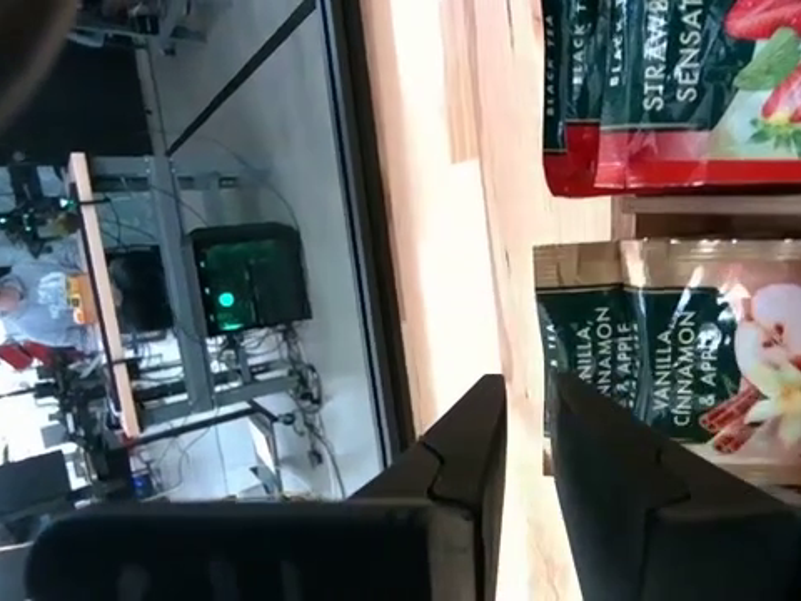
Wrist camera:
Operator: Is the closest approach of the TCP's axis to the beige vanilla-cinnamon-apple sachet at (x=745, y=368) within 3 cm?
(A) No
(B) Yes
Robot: A
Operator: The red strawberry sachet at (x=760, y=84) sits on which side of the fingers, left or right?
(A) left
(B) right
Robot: B
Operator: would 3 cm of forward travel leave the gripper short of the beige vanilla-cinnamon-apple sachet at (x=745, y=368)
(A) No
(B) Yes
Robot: A
